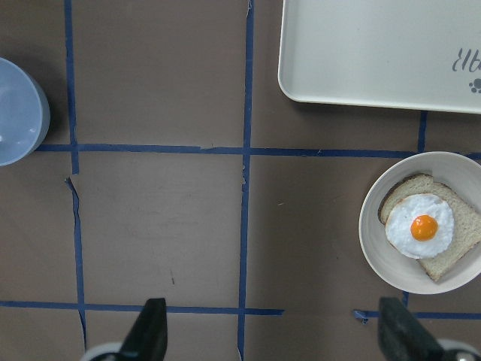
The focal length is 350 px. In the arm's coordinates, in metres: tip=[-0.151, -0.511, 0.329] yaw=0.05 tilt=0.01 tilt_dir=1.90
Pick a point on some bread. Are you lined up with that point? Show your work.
Bread: at (467, 236)
Going straight down, the gripper lands at: (253, 197)
Gap right in the image: about 0.291 m
Gap up in the image: about -0.058 m
Image right, in the arm's axes = (cos(yaw), sin(yaw)) = (cos(0.05), sin(0.05)) = (0.999, 0.050)
Image up, in the arm's axes = (-sin(yaw), cos(yaw)) = (-0.050, 0.999)
Move = gap right * image right + gap up * image up = 0.291 * (0.999, 0.050) + (-0.058) * (-0.050, 0.999) = (0.294, -0.043) m
Target = tip + move = (-0.151, -0.511) + (0.294, -0.043) = (0.143, -0.554) m
Distance to move = sqrt(0.294^2 + (-0.043)^2) = 0.297 m
Lined up (within 0.02 m)? 0.297 >= 0.02, so no
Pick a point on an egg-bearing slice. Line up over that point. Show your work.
Egg-bearing slice: at (419, 225)
Going straight down, the gripper lands at: (253, 197)
Gap right in the image: about 0.219 m
Gap up in the image: about -0.037 m
Image right, in the arm's axes = (cos(yaw), sin(yaw)) = (cos(0.05), sin(0.05)) = (0.999, 0.050)
Image up, in the arm's axes = (-sin(yaw), cos(yaw)) = (-0.050, 0.999)
Move = gap right * image right + gap up * image up = 0.219 * (0.999, 0.050) + (-0.037) * (-0.050, 0.999) = (0.221, -0.026) m
Target = tip + move = (-0.151, -0.511) + (0.221, -0.026) = (0.070, -0.537) m
Distance to move = sqrt(0.221^2 + (-0.026)^2) = 0.223 m
Lined up to begin with (within 0.02 m)? 0.223 >= 0.02, so no
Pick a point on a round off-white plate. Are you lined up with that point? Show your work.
Round off-white plate: at (453, 169)
Going straight down, the gripper lands at: (253, 197)
Gap right in the image: about 0.271 m
Gap up in the image: about 0.034 m
Image right, in the arm's axes = (cos(yaw), sin(yaw)) = (cos(0.05), sin(0.05)) = (0.999, 0.050)
Image up, in the arm's axes = (-sin(yaw), cos(yaw)) = (-0.050, 0.999)
Move = gap right * image right + gap up * image up = 0.271 * (0.999, 0.050) + 0.034 * (-0.050, 0.999) = (0.269, 0.048) m
Target = tip + move = (-0.151, -0.511) + (0.269, 0.048) = (0.118, -0.463) m
Distance to move = sqrt(0.269^2 + 0.048^2) = 0.273 m
Lined up (within 0.02 m)? 0.273 >= 0.02, so no
